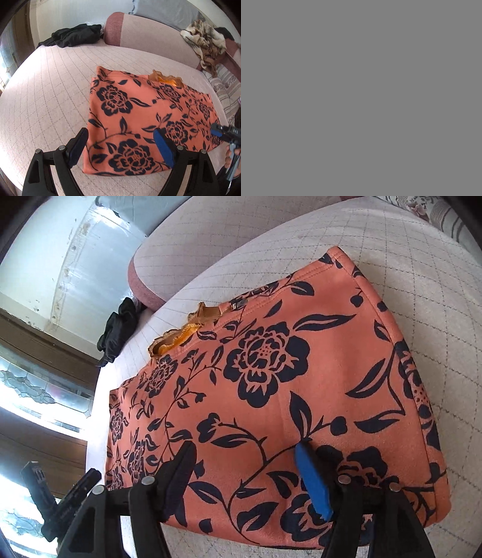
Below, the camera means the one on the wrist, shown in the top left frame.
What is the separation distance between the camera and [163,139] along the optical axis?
0.081m

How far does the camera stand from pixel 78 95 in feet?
0.678

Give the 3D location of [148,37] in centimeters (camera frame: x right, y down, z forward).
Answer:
(15.6, -36.1, 40.2)

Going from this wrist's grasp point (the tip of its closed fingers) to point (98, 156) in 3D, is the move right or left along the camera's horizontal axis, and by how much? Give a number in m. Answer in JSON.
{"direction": "left", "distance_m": 0.032}

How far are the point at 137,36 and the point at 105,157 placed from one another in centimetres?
53.7

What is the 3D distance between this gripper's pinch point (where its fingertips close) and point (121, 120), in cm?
2.9

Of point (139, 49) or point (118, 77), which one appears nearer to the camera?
point (118, 77)

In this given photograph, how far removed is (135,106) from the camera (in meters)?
0.180

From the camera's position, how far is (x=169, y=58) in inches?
18.71

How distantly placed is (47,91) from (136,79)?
0.242m

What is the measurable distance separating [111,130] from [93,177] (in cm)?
9.1

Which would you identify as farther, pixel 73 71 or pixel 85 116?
pixel 73 71

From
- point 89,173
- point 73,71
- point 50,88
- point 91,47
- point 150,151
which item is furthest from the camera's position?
point 91,47

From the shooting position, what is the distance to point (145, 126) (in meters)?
0.160

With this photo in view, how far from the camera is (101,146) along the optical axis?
0.129m

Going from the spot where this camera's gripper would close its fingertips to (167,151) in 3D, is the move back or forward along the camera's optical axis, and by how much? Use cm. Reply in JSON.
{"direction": "back", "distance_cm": 6.3}

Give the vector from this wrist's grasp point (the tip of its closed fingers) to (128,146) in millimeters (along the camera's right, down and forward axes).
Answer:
(12, 33, 5)

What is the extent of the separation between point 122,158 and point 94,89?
13.8cm

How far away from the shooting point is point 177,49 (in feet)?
1.402

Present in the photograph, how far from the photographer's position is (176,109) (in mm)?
187

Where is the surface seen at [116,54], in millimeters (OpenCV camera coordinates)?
(-13, -209, 356)

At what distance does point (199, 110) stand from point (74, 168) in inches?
13.78

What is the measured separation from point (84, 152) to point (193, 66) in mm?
779

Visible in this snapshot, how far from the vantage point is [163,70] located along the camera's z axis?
331 mm

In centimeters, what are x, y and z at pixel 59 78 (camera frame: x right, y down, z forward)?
(-18.5, -7.4, 22.9)

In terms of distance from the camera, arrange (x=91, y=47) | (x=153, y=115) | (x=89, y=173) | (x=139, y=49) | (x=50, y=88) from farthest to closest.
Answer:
1. (x=139, y=49)
2. (x=91, y=47)
3. (x=50, y=88)
4. (x=153, y=115)
5. (x=89, y=173)
